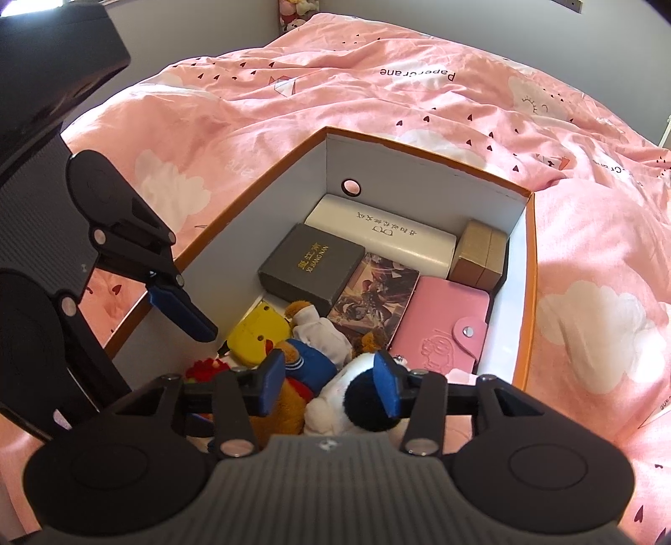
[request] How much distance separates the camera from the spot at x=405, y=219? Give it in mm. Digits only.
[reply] 330
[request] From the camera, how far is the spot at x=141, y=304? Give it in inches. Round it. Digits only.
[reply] 6
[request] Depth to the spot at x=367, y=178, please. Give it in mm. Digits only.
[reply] 320
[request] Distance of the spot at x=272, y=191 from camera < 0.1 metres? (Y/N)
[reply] N
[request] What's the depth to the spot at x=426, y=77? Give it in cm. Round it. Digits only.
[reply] 55
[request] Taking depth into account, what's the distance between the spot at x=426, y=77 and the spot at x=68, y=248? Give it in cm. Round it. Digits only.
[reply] 70
